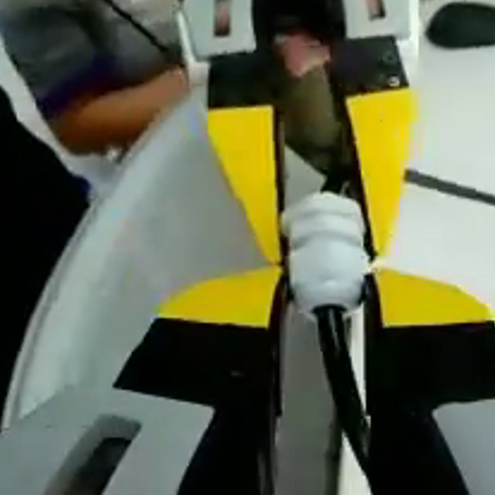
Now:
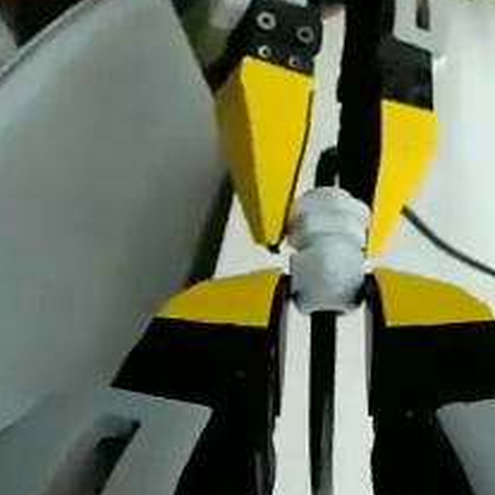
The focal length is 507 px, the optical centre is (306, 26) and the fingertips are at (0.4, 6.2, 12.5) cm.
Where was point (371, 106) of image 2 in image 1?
[345, 108]
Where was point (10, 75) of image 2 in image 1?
[105, 202]
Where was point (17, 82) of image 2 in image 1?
[114, 205]
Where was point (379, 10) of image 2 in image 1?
[331, 22]
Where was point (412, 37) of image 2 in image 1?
[369, 30]
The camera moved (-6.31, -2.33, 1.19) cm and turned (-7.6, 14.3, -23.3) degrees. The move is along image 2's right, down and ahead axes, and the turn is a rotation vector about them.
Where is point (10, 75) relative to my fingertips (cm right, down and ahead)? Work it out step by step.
Same point in image 1: (105, 202)
Lens distortion: noticeable, but triangulation still works here
Corrected for the turn = (105, 202) rotated by (7.6, -14.3, 23.3) degrees = (-100, 21)
Disparity in x = -100 - 10 = -110 px
Pixels from centre = -100 - 306 = -406 px
Depth = (focal length * move right - pixels from centre * move ahead) / disparity = (507 * (-6.31) - (-406) * 1.19) / (-110) = (-3199.17 - (-483.14)) / (-110) = -2716.03 / (-110) = 24.7 cm
Right of the camera ≈ -16.5 cm
Down from the camera ≈ 2.7 cm
Offset = (right, down, depth) - fingertips = (-16.5, 2.7, 24.7) - (0.4, 6.2, 12.5) = (-16.9, -3.5, 12.2) cm
Between the fingers? no
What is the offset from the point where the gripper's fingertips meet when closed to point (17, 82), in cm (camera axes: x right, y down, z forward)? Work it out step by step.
Same point in image 1: (114, 205)
Lens distortion: noticeable, but triangulation still works here
Corrected for the turn = (114, 205) rotated by (7.6, -14.3, 23.3) degrees = (-90, 28)
Disparity in x = -90 - 17 = -107 px
Pixels from centre = -90 - 306 = -396 px
Depth = (focal length * move right - pixels from centre * move ahead) / disparity = (507 * (-6.31) - (-396) * 1.19) / (-107) = (-3199.17 - (-471.24)) / (-107) = -2727.93 / (-107) = 25.5 cm
Right of the camera ≈ -16.5 cm
Down from the camera ≈ 3.2 cm
Offset = (right, down, depth) - fingertips = (-16.5, 3.2, 25.5) - (0.4, 6.2, 12.5) = (-16.9, -3.0, 13.0) cm
Between the fingers? no
